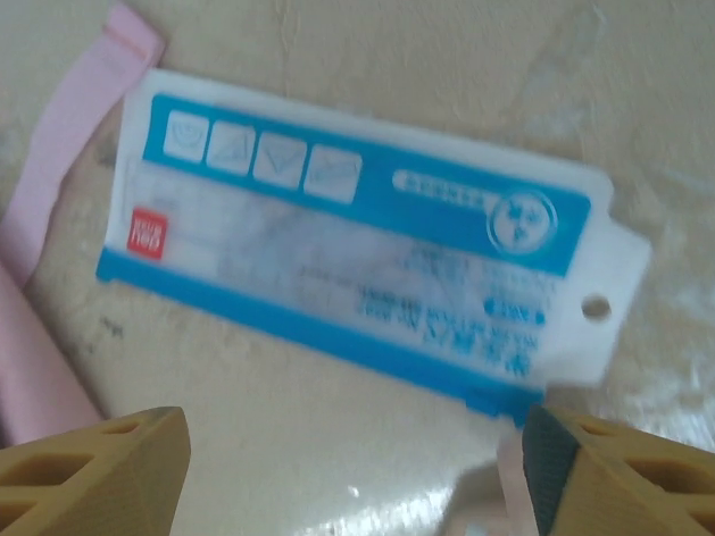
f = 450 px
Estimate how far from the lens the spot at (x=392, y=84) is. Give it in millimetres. Roughly 146 millimetres from the viewpoint.
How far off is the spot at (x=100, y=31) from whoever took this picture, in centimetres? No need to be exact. Approximately 17 centimetres.
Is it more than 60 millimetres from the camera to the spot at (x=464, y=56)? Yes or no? Yes
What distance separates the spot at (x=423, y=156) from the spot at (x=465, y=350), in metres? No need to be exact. It's about 0.07 metres.
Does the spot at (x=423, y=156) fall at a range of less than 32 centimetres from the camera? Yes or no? Yes
